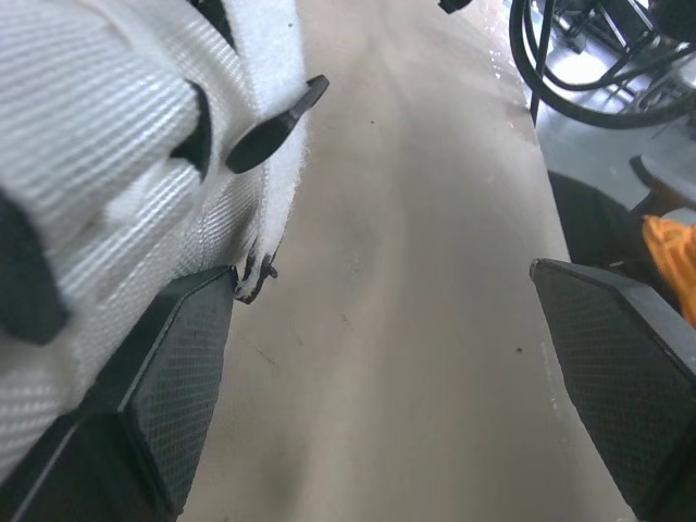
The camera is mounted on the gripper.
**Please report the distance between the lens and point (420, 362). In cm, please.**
It's roughly 14.8 centimetres from the lens.

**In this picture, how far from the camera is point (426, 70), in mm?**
Roughly 271 millimetres from the viewpoint.

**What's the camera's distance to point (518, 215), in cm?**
Looks like 22.6 centimetres.

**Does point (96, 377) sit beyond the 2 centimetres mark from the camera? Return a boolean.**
True

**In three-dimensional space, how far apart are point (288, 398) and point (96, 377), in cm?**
They're about 7.3 centimetres apart.

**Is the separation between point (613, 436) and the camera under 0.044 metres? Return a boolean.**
False

